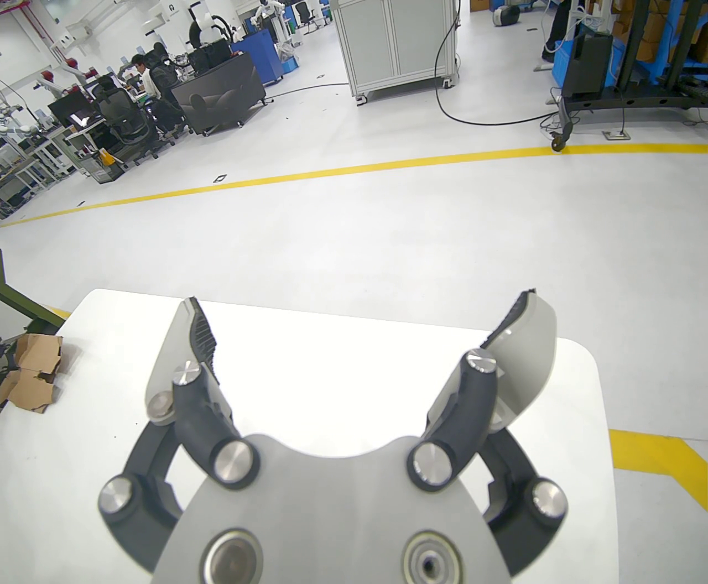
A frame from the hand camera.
Prompt: Does the surface at (545,233) appear closer to the camera than the surface at (164,367) in this picture? Write 1 for yes and 0 for no.
Response: 0

Prompt: What's the distance from my viewpoint to the surface at (418,269)? A rough figure will do. Say it as you would aloud.
Response: forty-six inches

Prompt: how far apart the surface at (545,233) and the surface at (500,417)
A rough figure will do. Say it as you would aloud.
Response: fifty-two inches

Prompt: Find the distance between the surface at (63,399) and the surface at (418,269). A rough figure will do. Say it as you would aloud.
Response: forty-five inches

Prompt: how much farther is the surface at (63,399) compared to the surface at (500,417)
A rough figure will do. Say it as you would aloud.
Response: fourteen inches

Prompt: From this vantage point, how far off is the surface at (282,303)? A rough figure will do. Say it as you would aloud.
Response: fifty inches

Prompt: For the log: distance between the surface at (164,367) and the surface at (554,87)? A rough figure will do. Say it as you would aloud.
Response: one hundred eleven inches

